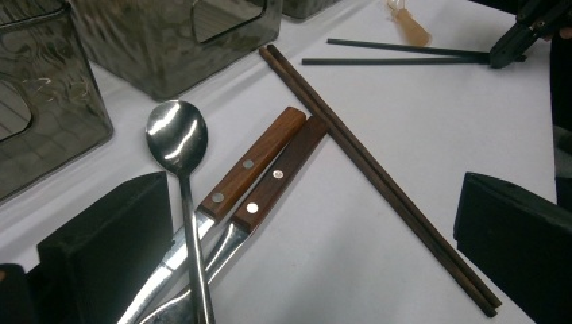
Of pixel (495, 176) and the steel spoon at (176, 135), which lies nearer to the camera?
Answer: the steel spoon at (176, 135)
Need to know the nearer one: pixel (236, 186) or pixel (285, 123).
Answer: pixel (236, 186)
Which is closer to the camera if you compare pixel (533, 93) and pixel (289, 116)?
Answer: pixel (289, 116)
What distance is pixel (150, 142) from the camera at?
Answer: 17.1 centimetres
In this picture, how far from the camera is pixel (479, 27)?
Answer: 39.1 centimetres
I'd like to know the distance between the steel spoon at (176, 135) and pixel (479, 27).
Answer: 42.7 centimetres
